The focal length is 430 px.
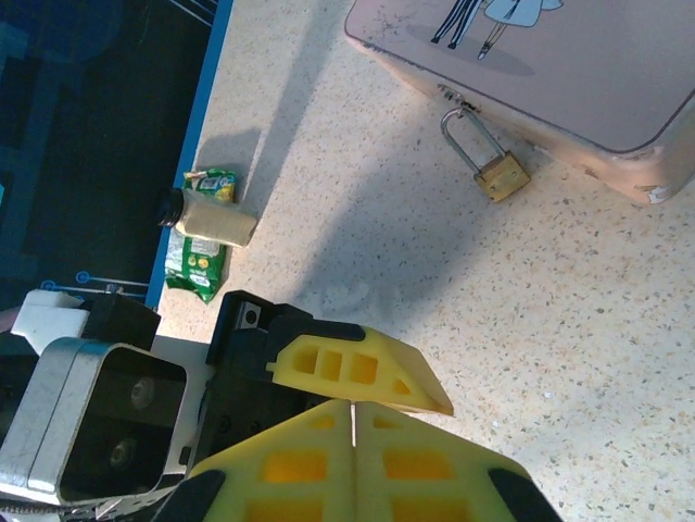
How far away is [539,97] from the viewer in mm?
217

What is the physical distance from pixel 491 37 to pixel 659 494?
0.880ft

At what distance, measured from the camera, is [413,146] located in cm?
37.2

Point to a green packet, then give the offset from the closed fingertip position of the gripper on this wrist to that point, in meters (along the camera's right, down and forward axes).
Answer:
(201,262), offset (-0.185, -0.038, 0.436)

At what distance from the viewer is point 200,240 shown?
0.535 meters

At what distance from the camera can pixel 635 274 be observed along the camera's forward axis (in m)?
0.250

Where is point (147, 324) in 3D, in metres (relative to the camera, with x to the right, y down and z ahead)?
(-0.066, 0.019, 0.137)

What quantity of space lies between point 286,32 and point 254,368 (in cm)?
49.2

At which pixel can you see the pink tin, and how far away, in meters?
(608, 76), 0.198 meters

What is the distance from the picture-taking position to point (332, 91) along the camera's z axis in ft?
1.481

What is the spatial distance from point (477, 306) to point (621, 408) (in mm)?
107

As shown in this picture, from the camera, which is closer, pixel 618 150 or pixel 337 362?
pixel 337 362

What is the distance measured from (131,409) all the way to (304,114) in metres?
0.409

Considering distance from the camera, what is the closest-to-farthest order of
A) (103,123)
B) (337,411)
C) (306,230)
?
(337,411) → (306,230) → (103,123)

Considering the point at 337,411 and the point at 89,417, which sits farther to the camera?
the point at 89,417

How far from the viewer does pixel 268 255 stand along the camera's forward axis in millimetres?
478

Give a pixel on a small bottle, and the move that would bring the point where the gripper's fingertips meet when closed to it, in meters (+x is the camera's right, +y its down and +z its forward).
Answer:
(212,218), offset (-0.149, -0.086, 0.367)

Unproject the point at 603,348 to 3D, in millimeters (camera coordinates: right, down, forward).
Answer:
(154, 50, 255)

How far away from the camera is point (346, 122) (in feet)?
1.411

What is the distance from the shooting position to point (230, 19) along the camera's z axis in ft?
2.053
